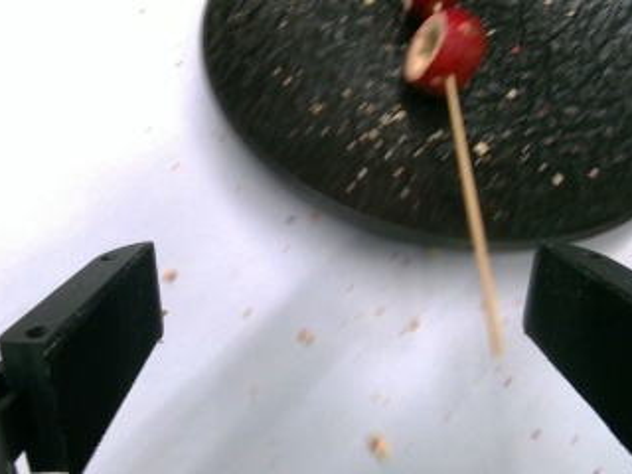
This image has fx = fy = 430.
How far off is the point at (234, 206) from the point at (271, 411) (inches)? 3.0
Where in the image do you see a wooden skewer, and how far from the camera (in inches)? (473, 212), 5.8 inches
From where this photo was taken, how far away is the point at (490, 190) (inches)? 6.2
